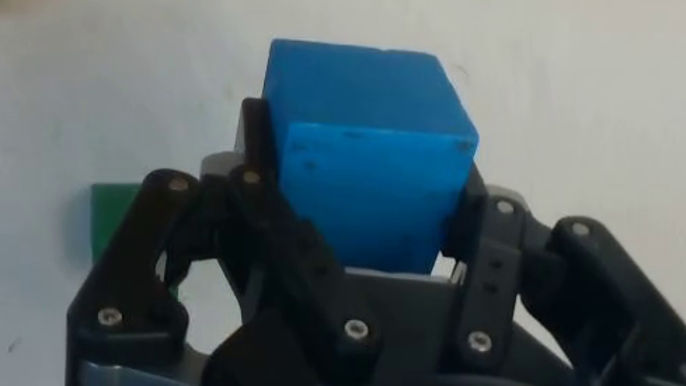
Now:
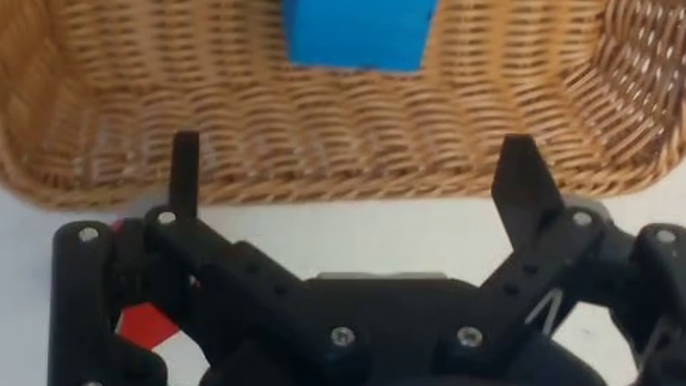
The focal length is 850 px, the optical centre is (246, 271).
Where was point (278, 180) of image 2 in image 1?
out of view
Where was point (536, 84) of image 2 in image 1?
out of view
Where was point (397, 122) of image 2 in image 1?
out of view
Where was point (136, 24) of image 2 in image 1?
out of view
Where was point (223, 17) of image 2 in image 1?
out of view
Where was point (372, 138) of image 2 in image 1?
out of view
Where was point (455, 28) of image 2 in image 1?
out of view
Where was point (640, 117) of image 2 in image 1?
out of view
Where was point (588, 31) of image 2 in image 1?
out of view
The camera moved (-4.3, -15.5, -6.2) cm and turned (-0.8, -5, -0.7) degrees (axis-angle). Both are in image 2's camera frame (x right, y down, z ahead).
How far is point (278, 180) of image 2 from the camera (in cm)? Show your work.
Same point in image 1: out of view, so can't triangulate
Estimated depth ≈ 36.1 cm
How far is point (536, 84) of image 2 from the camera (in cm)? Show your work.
Same point in image 1: out of view, so can't triangulate
Estimated depth ≈ 38.9 cm
